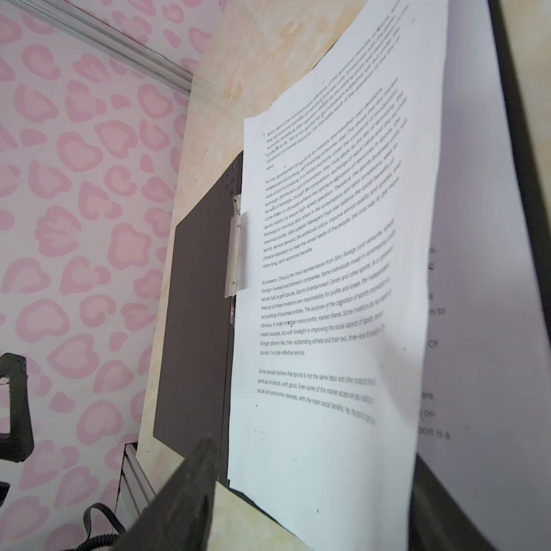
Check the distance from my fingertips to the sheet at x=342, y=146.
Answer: 166 mm
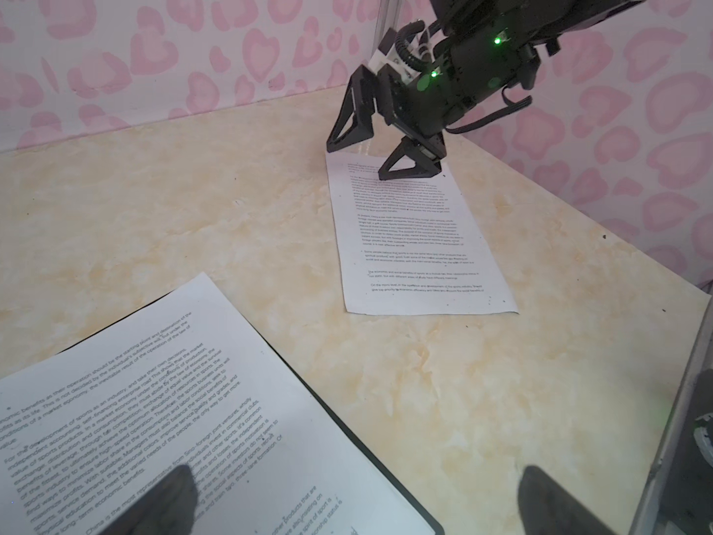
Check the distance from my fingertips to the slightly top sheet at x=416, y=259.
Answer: 338 mm
